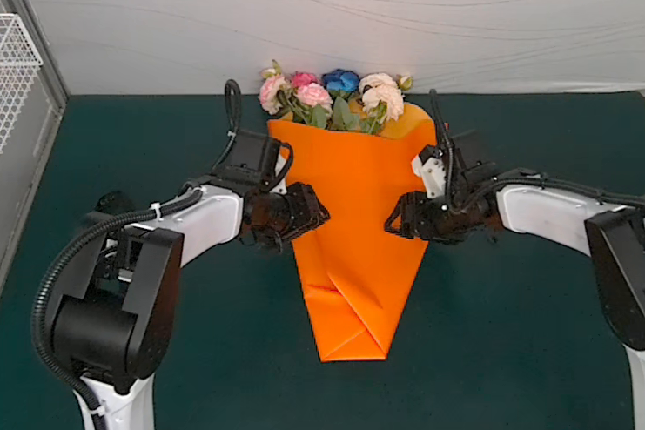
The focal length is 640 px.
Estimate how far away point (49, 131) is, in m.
1.23
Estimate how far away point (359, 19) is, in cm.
114.0
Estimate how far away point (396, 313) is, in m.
0.94
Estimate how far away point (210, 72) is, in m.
1.22
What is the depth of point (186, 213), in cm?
63.3
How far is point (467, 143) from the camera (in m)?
0.85
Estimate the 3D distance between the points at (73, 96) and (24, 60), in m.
0.47
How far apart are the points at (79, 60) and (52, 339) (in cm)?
79.1
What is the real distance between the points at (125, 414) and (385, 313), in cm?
45.1
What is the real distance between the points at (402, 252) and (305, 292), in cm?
16.4
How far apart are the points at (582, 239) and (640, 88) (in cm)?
80.9
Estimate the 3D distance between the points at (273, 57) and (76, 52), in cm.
36.8
